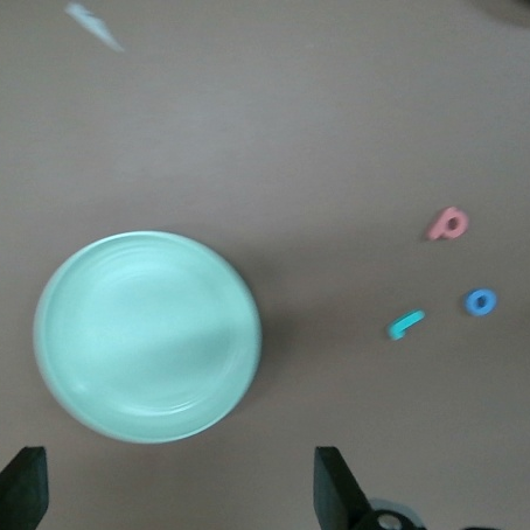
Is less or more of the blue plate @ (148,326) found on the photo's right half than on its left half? less
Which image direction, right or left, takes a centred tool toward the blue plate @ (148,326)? left
